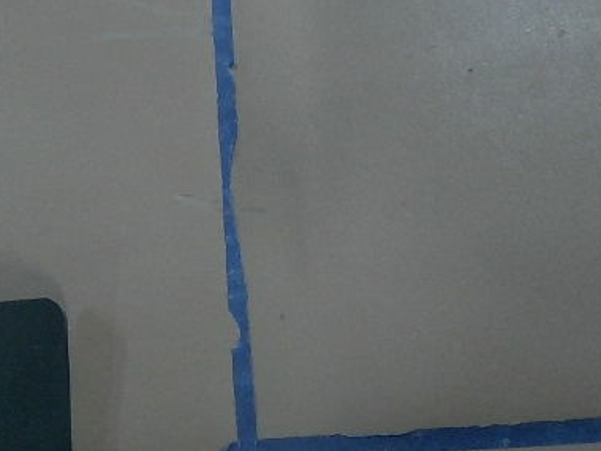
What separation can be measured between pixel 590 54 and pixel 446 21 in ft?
0.21

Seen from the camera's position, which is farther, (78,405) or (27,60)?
(27,60)

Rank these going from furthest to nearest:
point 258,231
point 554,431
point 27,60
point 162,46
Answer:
point 27,60 > point 162,46 > point 258,231 > point 554,431

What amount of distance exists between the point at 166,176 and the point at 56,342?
9.6 centimetres

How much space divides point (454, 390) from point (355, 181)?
102 millimetres

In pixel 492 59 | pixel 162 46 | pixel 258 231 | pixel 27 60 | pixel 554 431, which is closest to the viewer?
pixel 554 431

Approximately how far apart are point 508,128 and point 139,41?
0.19 m

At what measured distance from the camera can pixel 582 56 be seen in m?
0.30

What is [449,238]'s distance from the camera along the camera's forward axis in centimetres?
31.5

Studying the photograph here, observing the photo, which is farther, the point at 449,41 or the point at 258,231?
the point at 258,231

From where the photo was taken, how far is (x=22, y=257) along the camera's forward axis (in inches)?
15.16

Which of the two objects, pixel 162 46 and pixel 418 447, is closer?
pixel 418 447

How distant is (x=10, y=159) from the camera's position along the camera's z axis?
0.39 m

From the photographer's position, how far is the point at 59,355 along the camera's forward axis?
0.36 meters

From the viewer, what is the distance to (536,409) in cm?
29.6

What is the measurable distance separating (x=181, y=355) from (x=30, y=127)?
0.14 meters

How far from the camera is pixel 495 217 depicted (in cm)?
31.0

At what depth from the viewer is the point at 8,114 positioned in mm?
397

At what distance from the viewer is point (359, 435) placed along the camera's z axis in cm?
31.9

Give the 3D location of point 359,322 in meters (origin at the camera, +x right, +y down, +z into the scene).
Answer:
(0.026, 0.043, 0.325)

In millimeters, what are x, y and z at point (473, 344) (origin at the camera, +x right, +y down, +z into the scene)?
(74, 51, 308)

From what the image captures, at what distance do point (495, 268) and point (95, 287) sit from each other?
0.635 ft

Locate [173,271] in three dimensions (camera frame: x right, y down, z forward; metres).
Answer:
(-0.060, 0.022, 0.357)
